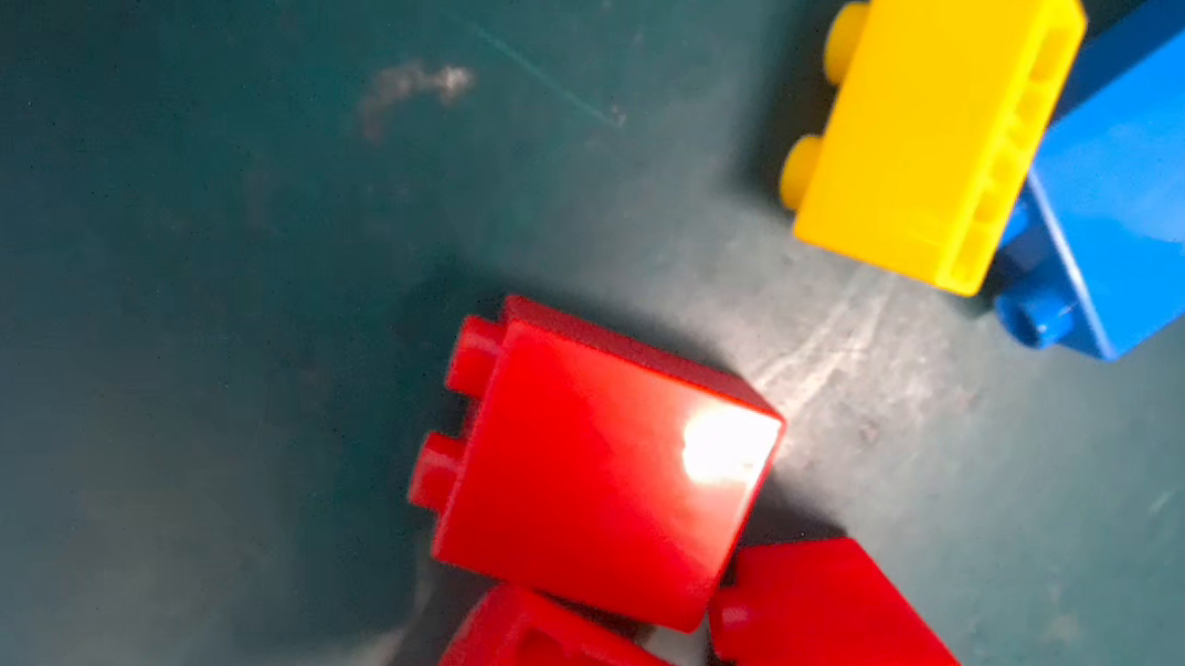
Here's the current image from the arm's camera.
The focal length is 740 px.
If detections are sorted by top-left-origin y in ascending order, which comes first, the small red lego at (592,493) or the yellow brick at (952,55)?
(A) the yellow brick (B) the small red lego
(A)
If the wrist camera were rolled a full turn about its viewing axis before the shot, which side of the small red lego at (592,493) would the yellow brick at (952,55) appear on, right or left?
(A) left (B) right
(B)
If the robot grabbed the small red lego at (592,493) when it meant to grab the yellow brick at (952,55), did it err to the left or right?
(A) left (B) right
(A)
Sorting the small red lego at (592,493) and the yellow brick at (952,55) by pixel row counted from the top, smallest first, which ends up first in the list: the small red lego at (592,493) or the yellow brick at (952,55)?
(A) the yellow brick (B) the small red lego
(A)
